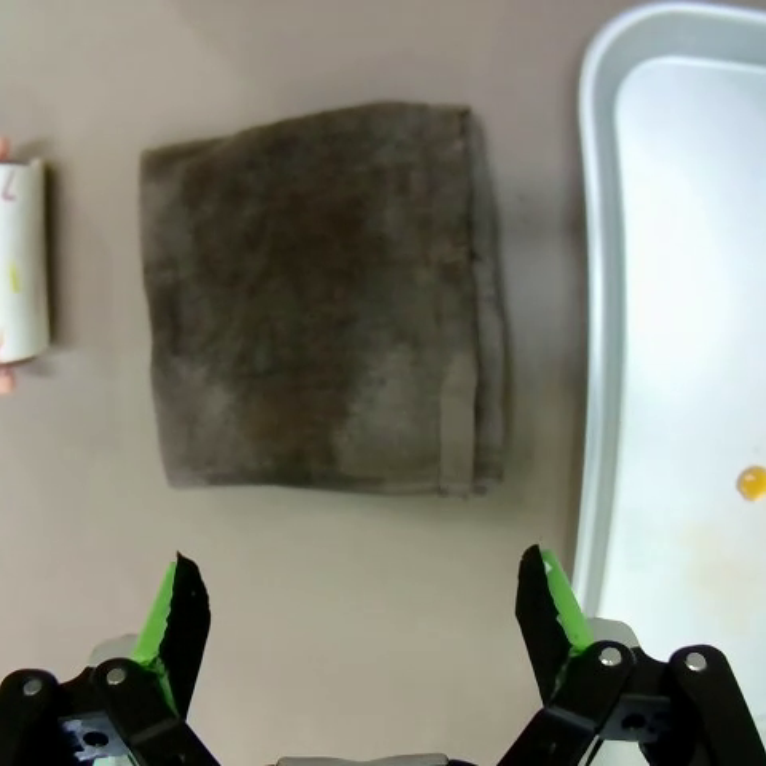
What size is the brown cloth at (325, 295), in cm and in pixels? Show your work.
Actual size ≈ 16.5 cm
Opposite edges: (311, 114), (340, 489)
Size in the image = √((340 − 311)² + (489 − 114)²) = 376 px
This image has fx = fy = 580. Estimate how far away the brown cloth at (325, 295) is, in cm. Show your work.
Depth = focal length × actual size ÷ size in the image = 580 × 16.5 ÷ 376 = 25.5 cm
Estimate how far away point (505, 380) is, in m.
0.236
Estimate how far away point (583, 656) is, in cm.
9.0
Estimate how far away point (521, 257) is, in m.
0.225
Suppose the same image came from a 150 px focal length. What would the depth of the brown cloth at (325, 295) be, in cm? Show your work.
Depth = focal length × actual size ÷ size in the image = 150 × 16.5 ÷ 376 = 6.6 cm
